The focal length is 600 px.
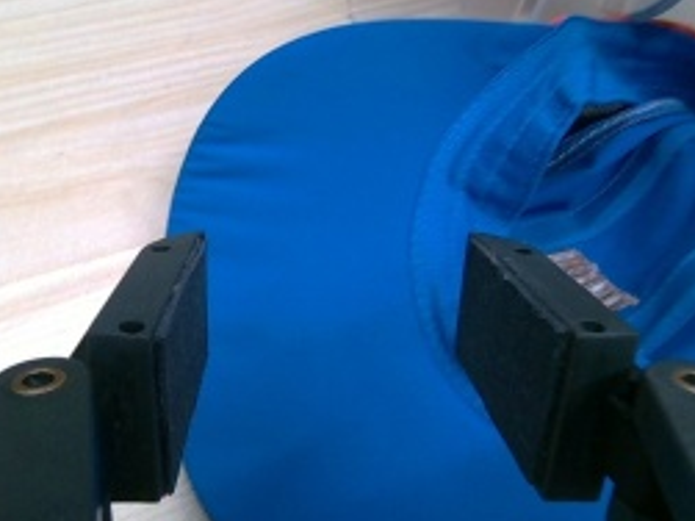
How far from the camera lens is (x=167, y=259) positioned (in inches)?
3.90

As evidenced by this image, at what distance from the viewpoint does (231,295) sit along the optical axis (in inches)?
6.23

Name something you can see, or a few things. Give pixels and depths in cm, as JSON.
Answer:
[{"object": "blue brim", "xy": [319, 128], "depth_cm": 17.0}]

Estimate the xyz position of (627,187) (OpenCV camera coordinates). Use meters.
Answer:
(0.083, -0.022, 0.188)

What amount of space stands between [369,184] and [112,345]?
0.11m

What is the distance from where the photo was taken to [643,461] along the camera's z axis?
6.8 centimetres

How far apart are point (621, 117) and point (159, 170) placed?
0.14 m

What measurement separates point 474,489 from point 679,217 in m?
0.10

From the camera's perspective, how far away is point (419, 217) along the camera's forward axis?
0.17 m

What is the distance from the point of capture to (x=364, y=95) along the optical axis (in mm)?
173

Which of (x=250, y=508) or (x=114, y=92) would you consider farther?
(x=114, y=92)

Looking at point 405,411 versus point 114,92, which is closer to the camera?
point 405,411

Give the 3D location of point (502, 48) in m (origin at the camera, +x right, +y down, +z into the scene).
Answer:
(0.044, -0.061, 0.180)

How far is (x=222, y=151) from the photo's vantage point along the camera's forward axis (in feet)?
0.54

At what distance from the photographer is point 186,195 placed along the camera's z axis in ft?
0.53

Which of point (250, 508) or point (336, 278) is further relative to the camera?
point (336, 278)

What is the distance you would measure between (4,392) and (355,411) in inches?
3.48

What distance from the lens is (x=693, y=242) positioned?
16.1 cm
